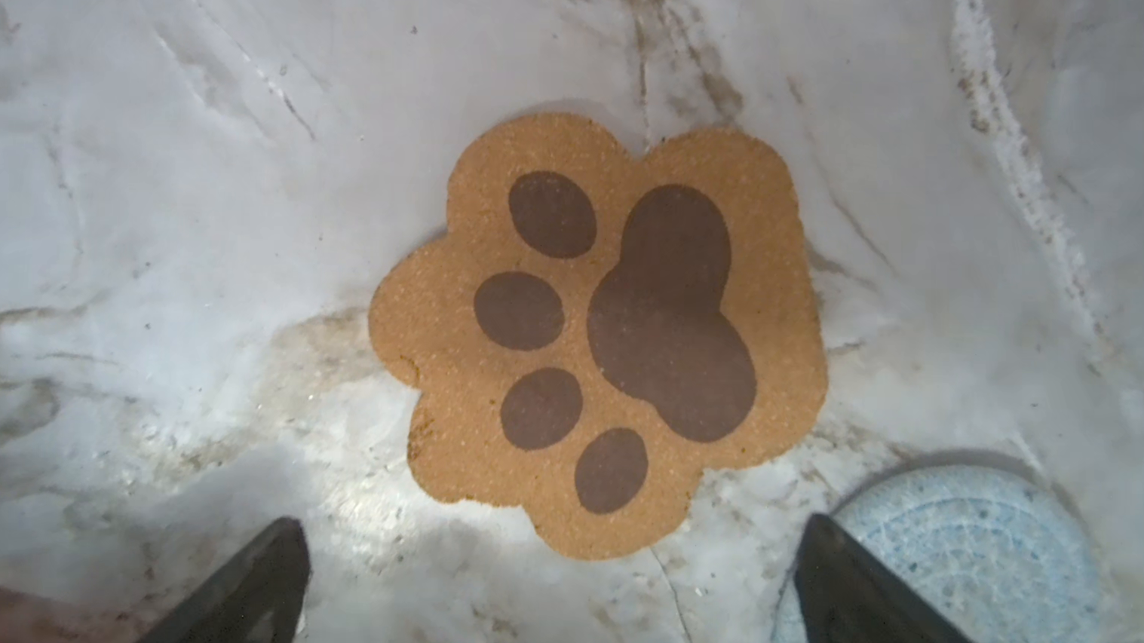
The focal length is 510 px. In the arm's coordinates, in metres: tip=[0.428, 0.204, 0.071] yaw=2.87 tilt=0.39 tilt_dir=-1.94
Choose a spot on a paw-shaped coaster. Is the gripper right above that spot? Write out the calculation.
Paw-shaped coaster: at (600, 329)
Spot straight below the gripper: (548, 437)
Error right in the image ≈ 0.014 m
Error up in the image ≈ 0.028 m
Image right, in the arm's axes = (cos(yaw), sin(yaw)) = (cos(2.87), sin(2.87)) = (-0.963, 0.268)
Image up, in the arm's axes = (-sin(yaw), cos(yaw)) = (-0.268, -0.963)
Move = error right · image right + error up · image up = 0.014 · (-0.963, 0.268) + 0.028 · (-0.268, -0.963) = (-0.021, -0.023) m
Target = tip + move = (0.428, 0.204) + (-0.021, -0.023) = (0.407, 0.181) m
Length of the move = √((-0.021)² + (-0.023)²) = 0.031 m
Lined up (within 0.02 m)? 0.031 ≥ 0.02, so no
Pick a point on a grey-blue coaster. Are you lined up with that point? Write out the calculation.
Grey-blue coaster: at (978, 539)
Spot straight below the gripper: (548, 437)
Error right in the image ≈ 0.128 m
Error up in the image ≈ -0.033 m
Image right, in the arm's axes = (cos(yaw), sin(yaw)) = (cos(2.87), sin(2.87)) = (-0.963, 0.268)
Image up, in the arm's axes = (-sin(yaw), cos(yaw)) = (-0.268, -0.963)
Move = error right · image right + error up · image up = 0.128 · (-0.963, 0.268) + (-0.033) · (-0.268, -0.963) = (-0.114, 0.066) m
Target = tip + move = (0.428, 0.204) + (-0.114, 0.066) = (0.314, 0.270) m
Length of the move = √((-0.114)² + 0.066²) = 0.132 m
Lined up (within 0.02 m)? 0.132 ≥ 0.02, so no
